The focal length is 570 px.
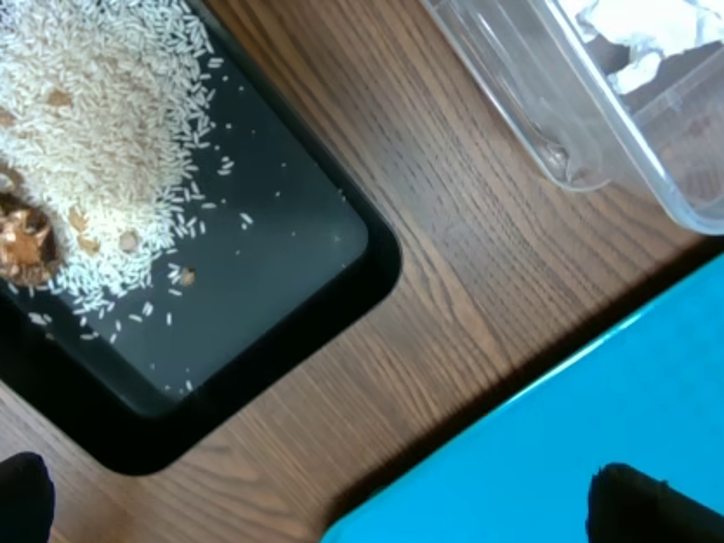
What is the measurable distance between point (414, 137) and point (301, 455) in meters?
0.192

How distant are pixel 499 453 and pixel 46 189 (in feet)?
0.947

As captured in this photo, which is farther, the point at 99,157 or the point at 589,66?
the point at 99,157

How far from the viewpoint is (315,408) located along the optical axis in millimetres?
322

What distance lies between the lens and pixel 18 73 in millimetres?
246

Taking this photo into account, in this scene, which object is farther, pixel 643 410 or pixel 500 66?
pixel 643 410

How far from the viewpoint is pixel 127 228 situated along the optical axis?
0.273 meters

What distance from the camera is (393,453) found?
338mm

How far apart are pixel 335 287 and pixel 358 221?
0.037 metres

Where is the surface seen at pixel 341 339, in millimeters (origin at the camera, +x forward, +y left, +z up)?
(309, 12, -37)

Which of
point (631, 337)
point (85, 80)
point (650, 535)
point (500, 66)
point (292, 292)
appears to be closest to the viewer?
point (650, 535)

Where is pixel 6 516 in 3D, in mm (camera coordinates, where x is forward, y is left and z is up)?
(77, 52, -36)

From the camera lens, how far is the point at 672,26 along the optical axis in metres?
0.247

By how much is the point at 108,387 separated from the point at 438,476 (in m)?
0.200

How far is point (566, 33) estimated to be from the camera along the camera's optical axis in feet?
0.596

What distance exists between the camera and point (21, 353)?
11.01 inches

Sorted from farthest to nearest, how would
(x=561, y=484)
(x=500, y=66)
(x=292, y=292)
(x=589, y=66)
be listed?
(x=561, y=484), (x=292, y=292), (x=500, y=66), (x=589, y=66)

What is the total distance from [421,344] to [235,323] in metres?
0.103

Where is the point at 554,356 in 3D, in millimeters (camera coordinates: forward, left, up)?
(328, -109, -49)

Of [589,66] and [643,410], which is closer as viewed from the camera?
[589,66]

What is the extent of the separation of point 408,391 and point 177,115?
7.58 inches

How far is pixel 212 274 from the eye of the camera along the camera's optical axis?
0.288 m

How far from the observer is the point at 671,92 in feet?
0.924
